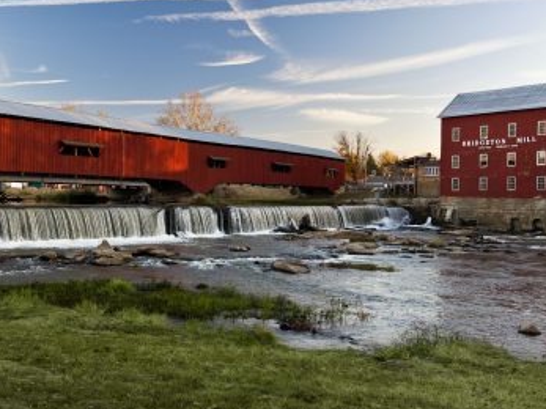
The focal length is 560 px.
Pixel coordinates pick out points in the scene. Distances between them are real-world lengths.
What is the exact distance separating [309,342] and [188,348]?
2811mm

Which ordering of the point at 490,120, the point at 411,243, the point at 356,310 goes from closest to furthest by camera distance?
1. the point at 356,310
2. the point at 411,243
3. the point at 490,120

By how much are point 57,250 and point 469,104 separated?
3942 cm

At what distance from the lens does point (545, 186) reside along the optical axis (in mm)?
44704

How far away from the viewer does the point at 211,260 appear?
2281cm

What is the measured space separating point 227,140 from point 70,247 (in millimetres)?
26326

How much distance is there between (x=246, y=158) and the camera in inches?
1952

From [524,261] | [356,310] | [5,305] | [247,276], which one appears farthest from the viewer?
[524,261]

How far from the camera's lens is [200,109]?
71.6m

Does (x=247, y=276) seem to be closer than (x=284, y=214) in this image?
Yes

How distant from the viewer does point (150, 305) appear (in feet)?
40.7

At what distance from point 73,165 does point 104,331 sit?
91.5ft

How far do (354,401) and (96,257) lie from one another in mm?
16557

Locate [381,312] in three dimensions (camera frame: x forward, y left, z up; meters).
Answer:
(14.00, -2.62, -2.64)

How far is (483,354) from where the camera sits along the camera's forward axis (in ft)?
31.2

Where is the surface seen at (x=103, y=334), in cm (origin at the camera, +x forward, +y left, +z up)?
(912, 285, -217)

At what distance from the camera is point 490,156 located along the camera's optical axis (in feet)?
157

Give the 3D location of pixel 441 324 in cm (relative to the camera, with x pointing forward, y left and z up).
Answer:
(1308, -377, -273)

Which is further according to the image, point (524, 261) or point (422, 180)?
point (422, 180)

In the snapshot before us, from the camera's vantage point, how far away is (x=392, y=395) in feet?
21.5

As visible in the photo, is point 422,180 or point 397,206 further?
point 422,180

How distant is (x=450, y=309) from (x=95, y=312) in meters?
9.14

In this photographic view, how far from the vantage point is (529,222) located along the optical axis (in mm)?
45202
